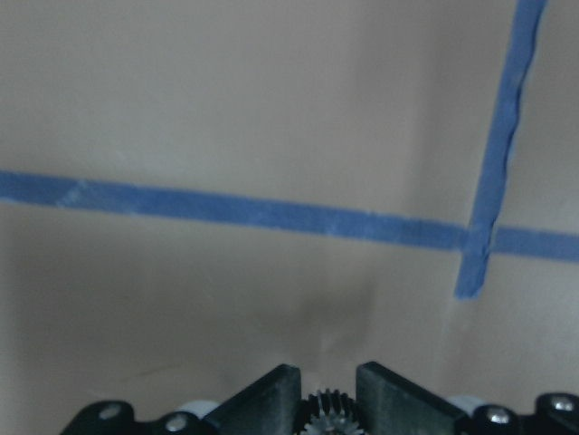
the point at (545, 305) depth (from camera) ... 15.4 centimetres
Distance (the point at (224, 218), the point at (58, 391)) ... 9.0 centimetres
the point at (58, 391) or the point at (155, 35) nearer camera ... The point at (155, 35)
